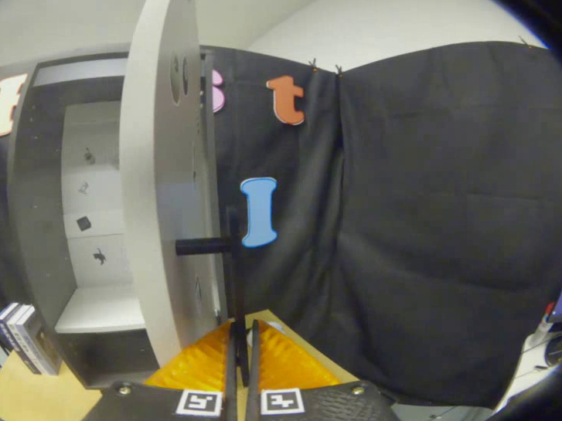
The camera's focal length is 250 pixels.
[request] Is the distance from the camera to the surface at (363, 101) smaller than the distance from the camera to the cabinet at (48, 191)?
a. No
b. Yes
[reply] a. No
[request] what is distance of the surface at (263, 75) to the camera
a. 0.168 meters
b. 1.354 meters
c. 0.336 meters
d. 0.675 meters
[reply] d. 0.675 meters
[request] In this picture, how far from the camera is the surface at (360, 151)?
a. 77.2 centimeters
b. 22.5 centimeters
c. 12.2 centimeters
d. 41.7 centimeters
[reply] a. 77.2 centimeters
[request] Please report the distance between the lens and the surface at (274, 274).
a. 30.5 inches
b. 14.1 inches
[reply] a. 30.5 inches
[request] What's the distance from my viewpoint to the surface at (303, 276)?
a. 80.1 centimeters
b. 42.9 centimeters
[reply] a. 80.1 centimeters
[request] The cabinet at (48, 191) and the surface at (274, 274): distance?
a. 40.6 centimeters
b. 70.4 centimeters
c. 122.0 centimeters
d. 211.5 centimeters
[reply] b. 70.4 centimeters
